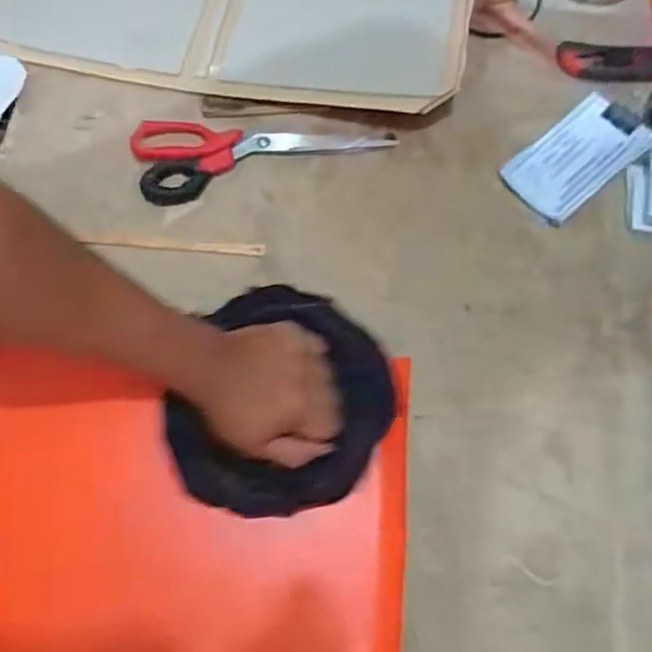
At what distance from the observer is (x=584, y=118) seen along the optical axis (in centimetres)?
58.9

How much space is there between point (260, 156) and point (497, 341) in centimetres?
26.0

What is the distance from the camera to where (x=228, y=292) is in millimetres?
536

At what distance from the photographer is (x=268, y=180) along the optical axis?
569mm

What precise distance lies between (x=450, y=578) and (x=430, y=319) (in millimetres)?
192

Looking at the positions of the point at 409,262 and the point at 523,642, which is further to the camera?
the point at 409,262

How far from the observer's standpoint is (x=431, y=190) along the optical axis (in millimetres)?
574

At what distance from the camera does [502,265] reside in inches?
21.83

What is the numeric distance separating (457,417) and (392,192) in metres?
0.20

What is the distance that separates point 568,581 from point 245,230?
361mm

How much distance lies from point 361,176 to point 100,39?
450 mm

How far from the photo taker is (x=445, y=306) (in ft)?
1.79

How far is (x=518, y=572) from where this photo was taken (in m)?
0.49

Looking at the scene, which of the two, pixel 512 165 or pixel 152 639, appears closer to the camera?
pixel 152 639

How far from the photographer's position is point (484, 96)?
59.0 cm

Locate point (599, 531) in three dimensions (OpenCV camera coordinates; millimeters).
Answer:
(196, 145, 497)

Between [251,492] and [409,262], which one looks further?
[409,262]

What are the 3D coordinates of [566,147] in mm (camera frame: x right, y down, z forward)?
(215, -162, 580)

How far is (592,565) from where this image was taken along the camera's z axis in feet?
1.61

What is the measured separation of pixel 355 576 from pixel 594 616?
16.5cm

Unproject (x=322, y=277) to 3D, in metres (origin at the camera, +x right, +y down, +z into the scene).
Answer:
(-0.003, -0.043, 0.553)
